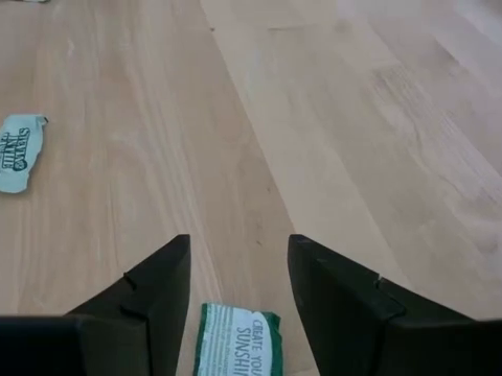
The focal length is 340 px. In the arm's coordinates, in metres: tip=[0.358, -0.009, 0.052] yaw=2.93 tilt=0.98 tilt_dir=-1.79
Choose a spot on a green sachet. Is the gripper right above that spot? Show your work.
Green sachet: at (237, 339)
Going straight down, the gripper lands at: (227, 303)
Gap right in the image ≈ 0.004 m
Gap up in the image ≈ -0.015 m
Image right, in the arm's axes = (cos(yaw), sin(yaw)) = (cos(2.93), sin(2.93)) = (-0.978, 0.210)
Image up, in the arm's axes = (-sin(yaw), cos(yaw)) = (-0.210, -0.978)
Move = gap right * image right + gap up * image up = 0.004 * (-0.978, 0.210) + (-0.015) * (-0.210, -0.978) = (-0.001, 0.016) m
Target = tip + move = (0.358, -0.009) + (-0.001, 0.016) = (0.357, 0.007) m
Length of the move = sqrt((-0.001)^2 + 0.016^2) = 0.016 m
Lined up (within 0.02 m)? 0.016 < 0.02, so yes
